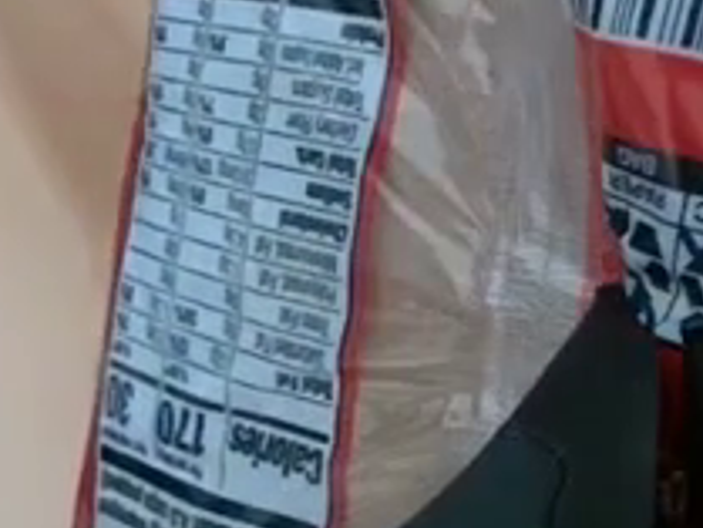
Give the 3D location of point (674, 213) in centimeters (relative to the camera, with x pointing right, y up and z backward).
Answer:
(2.8, 0.4, -9.1)

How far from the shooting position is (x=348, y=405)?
123 mm

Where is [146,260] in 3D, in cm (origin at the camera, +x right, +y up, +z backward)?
(-2.3, 0.1, -13.7)

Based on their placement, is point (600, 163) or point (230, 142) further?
point (230, 142)

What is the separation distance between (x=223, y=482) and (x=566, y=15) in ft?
0.213

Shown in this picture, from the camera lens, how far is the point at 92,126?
0.207 metres

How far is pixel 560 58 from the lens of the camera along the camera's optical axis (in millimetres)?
107

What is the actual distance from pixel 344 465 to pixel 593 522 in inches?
2.52

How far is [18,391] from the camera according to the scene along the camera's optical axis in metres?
0.217

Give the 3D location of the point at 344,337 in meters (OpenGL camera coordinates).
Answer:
(0.000, -0.008, -0.123)

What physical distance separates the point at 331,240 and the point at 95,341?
9.6cm

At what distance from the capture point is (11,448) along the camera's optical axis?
0.218 metres

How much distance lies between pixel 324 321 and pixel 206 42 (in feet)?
0.119

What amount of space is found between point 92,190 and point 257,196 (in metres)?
0.087

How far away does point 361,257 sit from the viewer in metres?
0.122

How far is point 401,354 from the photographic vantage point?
12.1cm

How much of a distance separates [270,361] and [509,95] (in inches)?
1.58

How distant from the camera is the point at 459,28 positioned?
0.384 feet

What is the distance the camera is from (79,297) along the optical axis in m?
0.210

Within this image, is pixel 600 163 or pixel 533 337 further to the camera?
pixel 533 337
